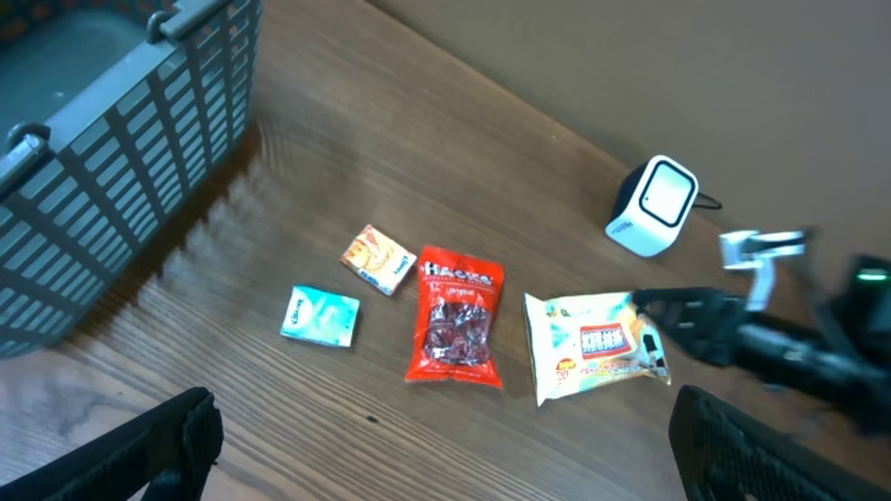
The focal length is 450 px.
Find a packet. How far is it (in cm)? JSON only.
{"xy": [595, 343], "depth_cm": 56.7}
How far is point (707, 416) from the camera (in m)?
0.082
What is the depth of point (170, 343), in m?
0.457
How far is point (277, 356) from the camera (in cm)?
48.4
